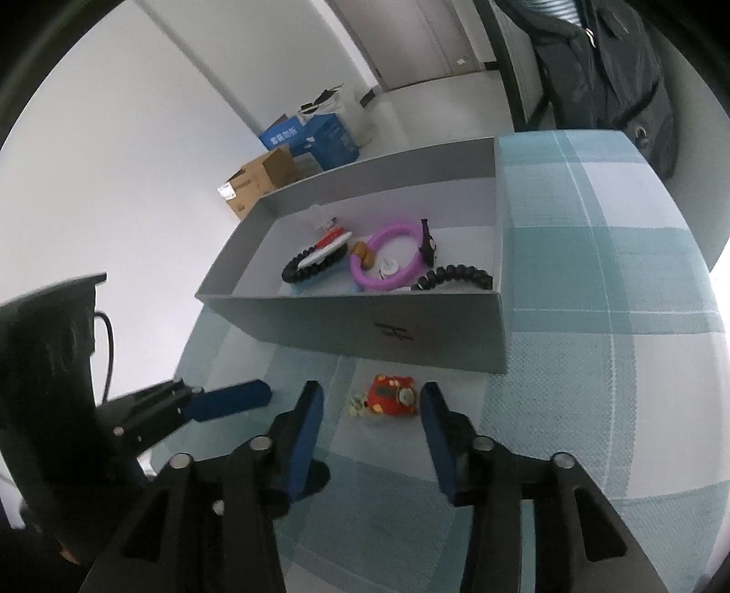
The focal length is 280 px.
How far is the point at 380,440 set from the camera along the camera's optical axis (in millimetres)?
126

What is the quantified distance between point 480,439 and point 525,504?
0.048m

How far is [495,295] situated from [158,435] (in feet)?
0.581

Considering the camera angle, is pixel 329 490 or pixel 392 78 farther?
pixel 392 78

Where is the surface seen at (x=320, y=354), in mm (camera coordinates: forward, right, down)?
(170, -32, 24)

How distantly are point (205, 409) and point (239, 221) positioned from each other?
1087mm

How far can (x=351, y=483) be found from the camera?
0.391 ft

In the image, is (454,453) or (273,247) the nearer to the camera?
(454,453)

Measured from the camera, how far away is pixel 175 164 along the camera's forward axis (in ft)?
2.406

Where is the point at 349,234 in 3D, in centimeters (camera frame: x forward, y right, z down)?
(17.5, -1.5, -5.2)

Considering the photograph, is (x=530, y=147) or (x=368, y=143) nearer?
(x=530, y=147)

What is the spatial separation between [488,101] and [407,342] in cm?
164.5

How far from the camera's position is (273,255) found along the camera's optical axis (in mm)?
216

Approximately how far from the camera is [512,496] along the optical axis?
0.171 feet

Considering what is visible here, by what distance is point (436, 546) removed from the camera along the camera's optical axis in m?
0.087

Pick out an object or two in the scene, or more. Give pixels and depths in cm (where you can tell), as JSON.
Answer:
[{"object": "grey box", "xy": [365, 328], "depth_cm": 11.2}, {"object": "purple ring", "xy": [388, 258]}]

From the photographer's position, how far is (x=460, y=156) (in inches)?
4.89

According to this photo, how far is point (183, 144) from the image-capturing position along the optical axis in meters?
0.734
